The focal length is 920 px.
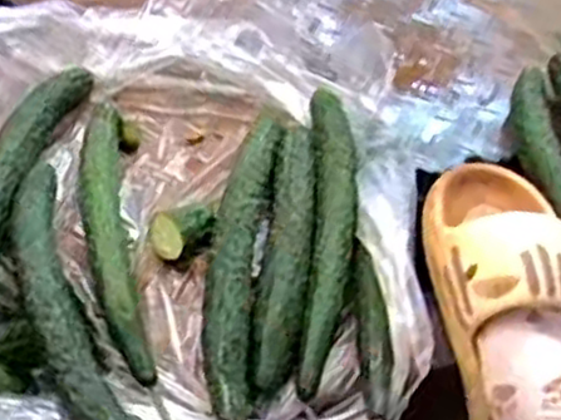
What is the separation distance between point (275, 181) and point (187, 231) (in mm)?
91

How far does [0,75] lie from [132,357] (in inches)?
11.71

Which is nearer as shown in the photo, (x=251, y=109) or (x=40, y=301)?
(x=40, y=301)

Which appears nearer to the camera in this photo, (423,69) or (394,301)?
(394,301)

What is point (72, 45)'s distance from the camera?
2.787ft

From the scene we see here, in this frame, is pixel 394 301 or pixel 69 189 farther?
pixel 69 189

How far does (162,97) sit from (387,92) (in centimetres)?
20.7

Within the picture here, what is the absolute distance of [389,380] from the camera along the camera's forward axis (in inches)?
24.87

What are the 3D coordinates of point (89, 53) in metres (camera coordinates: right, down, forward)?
(-0.179, -0.147, 0.847)

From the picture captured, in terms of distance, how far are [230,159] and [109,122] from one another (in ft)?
0.35

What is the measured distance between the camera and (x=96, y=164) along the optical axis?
73.0 cm

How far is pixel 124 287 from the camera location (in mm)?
661

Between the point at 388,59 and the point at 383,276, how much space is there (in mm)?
204

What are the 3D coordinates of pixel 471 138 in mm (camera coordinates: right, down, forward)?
(168, -64, 830)

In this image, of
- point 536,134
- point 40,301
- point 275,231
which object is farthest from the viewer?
point 536,134

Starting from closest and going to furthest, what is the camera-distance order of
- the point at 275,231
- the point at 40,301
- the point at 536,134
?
the point at 40,301, the point at 275,231, the point at 536,134

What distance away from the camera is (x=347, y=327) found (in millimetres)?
693

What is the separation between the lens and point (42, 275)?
2.123 feet

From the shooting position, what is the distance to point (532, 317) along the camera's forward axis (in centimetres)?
66.9

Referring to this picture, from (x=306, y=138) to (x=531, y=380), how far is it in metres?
0.27

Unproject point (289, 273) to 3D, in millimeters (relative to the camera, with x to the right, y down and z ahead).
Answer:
(6, 47, 677)

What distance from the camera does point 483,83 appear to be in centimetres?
89.6

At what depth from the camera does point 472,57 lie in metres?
0.93
